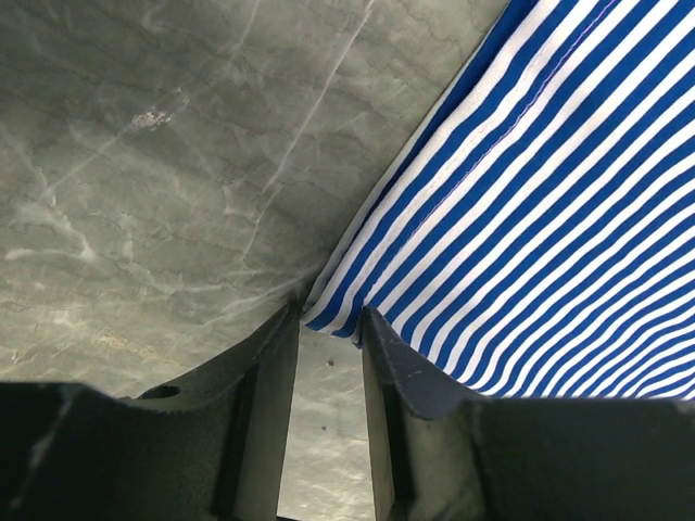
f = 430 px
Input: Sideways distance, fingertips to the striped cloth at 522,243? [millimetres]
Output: 67 millimetres right
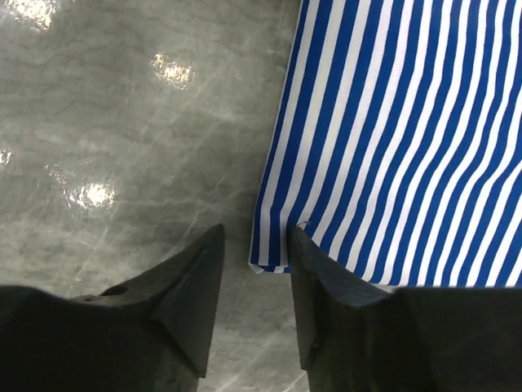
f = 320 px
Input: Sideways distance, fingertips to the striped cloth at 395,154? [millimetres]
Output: 67 millimetres right
